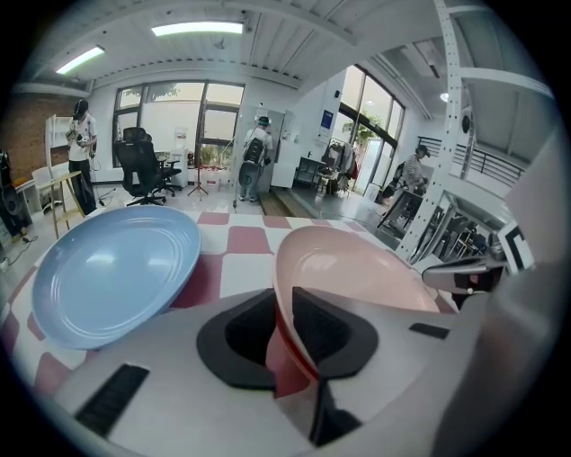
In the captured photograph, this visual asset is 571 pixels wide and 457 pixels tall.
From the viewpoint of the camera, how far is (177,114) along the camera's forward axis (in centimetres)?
199.2

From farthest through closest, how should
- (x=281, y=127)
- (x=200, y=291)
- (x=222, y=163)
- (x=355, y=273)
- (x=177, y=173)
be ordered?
1. (x=222, y=163)
2. (x=281, y=127)
3. (x=177, y=173)
4. (x=355, y=273)
5. (x=200, y=291)

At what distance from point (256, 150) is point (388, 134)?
5.489m

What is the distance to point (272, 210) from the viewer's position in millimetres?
2126

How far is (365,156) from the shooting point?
4678 millimetres

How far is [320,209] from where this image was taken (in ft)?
7.241

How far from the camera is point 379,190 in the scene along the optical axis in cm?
453.6

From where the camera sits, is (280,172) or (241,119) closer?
(241,119)

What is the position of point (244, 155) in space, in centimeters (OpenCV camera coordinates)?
(-69.2, -122.9, 204.2)

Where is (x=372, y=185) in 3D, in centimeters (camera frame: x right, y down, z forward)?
(333.9, -161.1, 453.2)

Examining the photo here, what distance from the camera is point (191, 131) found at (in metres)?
2.318

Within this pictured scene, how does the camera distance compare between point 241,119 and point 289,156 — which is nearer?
point 241,119

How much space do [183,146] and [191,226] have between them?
316.1 centimetres

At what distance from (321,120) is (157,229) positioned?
403.2cm

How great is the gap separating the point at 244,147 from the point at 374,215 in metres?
3.090

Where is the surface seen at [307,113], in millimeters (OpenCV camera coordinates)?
(563, -2800, 2676)

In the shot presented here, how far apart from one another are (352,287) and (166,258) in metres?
0.252

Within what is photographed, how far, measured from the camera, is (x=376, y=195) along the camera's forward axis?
4.564 m

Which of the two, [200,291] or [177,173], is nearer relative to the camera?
[200,291]

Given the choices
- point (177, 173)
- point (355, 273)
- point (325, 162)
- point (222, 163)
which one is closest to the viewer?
point (355, 273)

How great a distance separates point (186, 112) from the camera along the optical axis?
2.055 meters

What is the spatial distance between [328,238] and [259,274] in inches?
4.08

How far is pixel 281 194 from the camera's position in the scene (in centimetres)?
268.5
